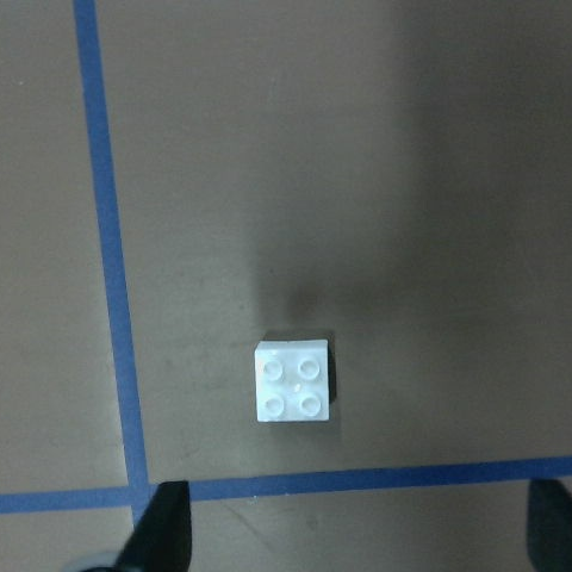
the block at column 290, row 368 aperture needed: 3.1 cm
